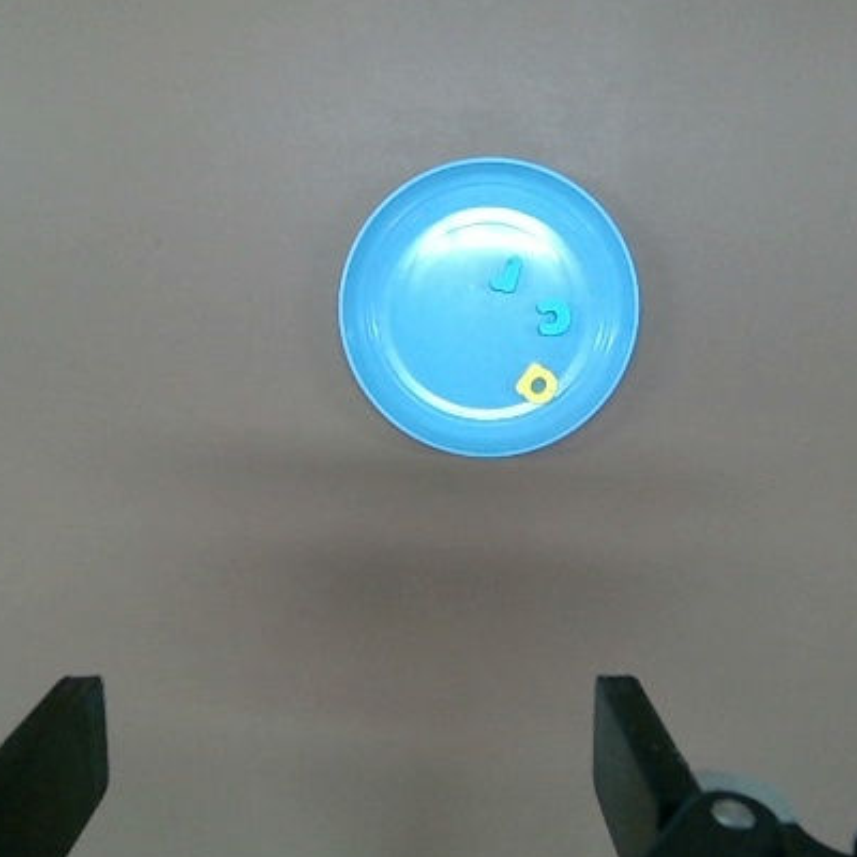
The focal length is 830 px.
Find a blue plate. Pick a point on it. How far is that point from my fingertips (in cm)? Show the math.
Where the fingertips would meet: at (353, 693), depth ≈ 16.4 cm
Blue plate: at (487, 307), depth ≈ 56.6 cm
Forward = object depth − fingertip depth = 56.6 − 16.4 = 40.2 cm
Right of the fingertips ≈ 6.6 cm
Down from the fingertips ≈ -11.1 cm
Distance = √(forward² + right² + down²) = √(40.2² + 6.6² + (-11.1)²) = 42.2 cm
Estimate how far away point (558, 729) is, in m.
0.604
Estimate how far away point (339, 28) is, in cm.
55.4
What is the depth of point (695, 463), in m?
0.572
